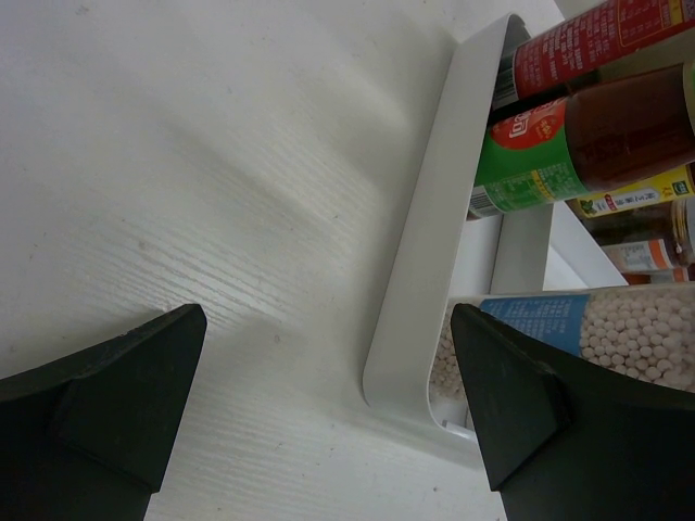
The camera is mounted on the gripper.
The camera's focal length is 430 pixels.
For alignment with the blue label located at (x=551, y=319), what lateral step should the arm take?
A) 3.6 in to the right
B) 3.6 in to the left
A
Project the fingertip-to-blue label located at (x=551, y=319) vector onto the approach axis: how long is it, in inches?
0.4 in
